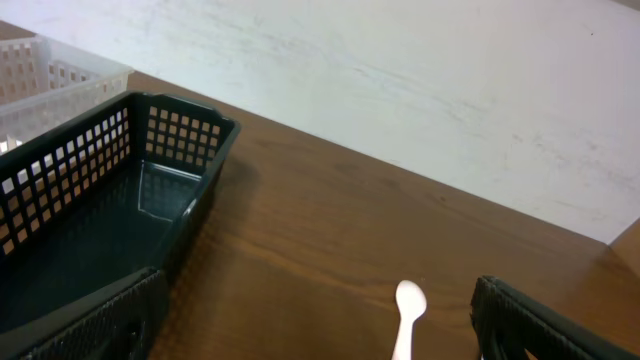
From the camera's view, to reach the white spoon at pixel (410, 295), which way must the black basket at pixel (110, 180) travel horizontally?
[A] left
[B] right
[B] right
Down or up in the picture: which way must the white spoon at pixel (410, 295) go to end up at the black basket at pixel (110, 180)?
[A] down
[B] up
[B] up
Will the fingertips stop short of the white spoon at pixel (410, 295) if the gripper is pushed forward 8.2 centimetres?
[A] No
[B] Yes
[B] Yes
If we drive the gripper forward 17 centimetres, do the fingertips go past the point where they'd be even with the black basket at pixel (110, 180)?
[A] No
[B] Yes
[A] No
